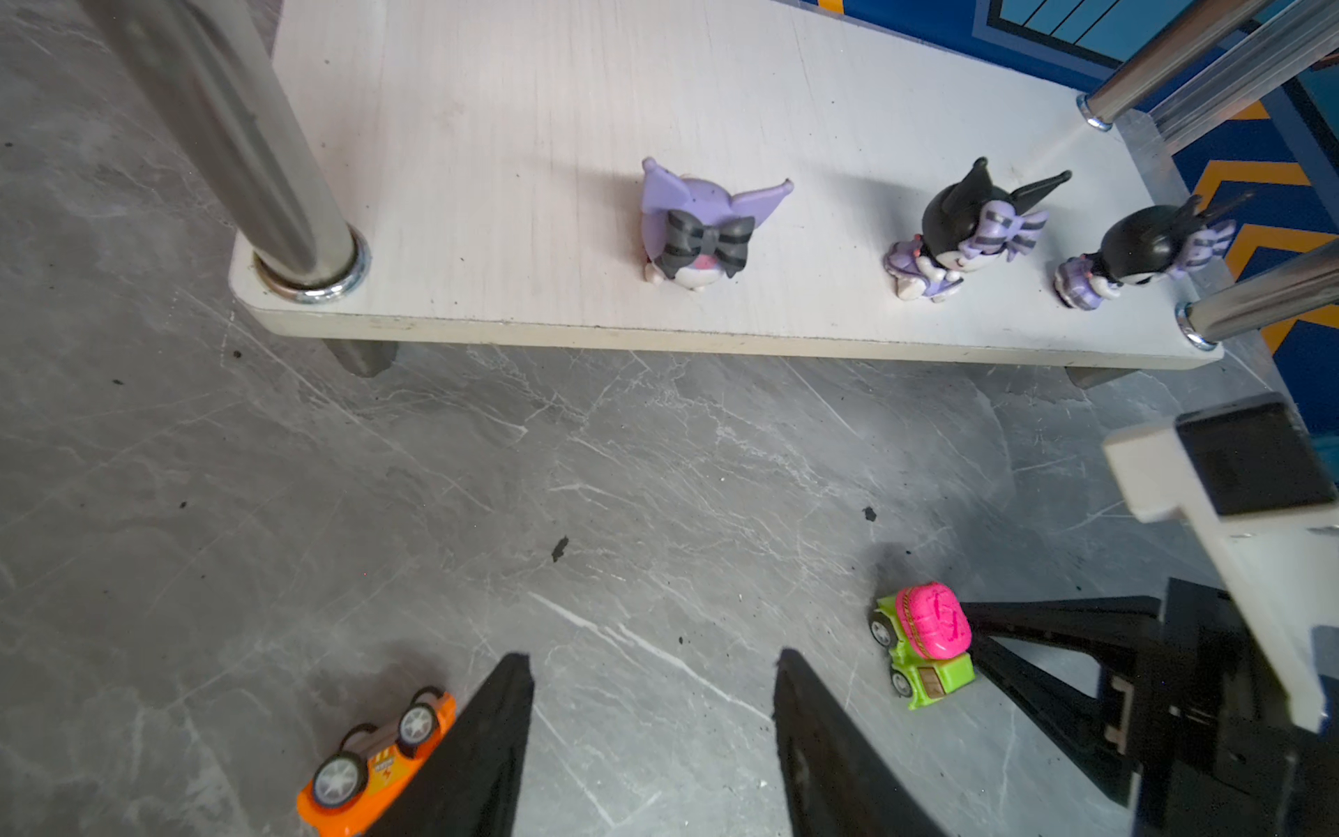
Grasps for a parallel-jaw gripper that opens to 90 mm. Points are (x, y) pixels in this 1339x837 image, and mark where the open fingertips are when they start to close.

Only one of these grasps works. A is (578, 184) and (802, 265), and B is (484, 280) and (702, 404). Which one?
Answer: A

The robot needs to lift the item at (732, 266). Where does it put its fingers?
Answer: [[583, 266], [783, 227]]

